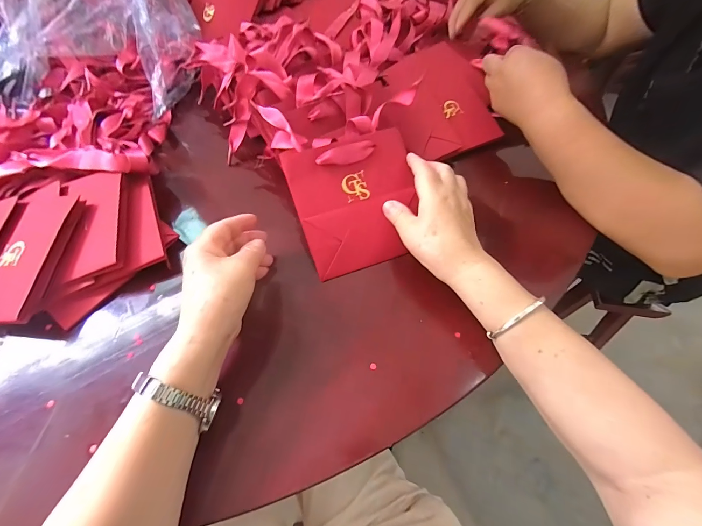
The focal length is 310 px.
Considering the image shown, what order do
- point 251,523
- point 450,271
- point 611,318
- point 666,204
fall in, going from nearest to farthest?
point 450,271, point 666,204, point 251,523, point 611,318

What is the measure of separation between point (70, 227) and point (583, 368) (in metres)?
0.496

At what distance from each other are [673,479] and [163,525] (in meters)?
0.333

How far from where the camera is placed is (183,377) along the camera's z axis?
0.730 feet

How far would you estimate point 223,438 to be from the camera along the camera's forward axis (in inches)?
10.41

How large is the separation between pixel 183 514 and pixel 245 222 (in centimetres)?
24.3

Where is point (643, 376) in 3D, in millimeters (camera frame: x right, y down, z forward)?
(1250, 487, 1326)

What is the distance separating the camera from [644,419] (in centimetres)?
21.3

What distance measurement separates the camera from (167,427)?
21.6 cm

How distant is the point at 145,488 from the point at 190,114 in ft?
1.842

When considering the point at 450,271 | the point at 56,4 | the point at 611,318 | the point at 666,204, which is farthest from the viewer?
the point at 611,318

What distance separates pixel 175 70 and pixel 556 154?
1.947 feet

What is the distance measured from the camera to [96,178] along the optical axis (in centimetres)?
37.2

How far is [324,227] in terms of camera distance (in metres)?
0.335

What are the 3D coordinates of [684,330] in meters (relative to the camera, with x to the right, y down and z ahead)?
(1.325, 0.269, 1.232)

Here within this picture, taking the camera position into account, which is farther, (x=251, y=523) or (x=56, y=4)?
(x=56, y=4)

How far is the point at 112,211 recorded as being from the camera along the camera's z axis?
1.119ft

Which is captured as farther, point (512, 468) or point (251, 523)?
point (512, 468)

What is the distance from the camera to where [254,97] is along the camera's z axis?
0.394 m

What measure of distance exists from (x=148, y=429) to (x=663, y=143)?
656mm

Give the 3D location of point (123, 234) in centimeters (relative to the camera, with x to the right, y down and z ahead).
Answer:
(-24.5, -3.1, 33.4)

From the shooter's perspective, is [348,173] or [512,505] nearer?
[348,173]

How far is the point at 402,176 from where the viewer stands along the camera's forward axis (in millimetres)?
352
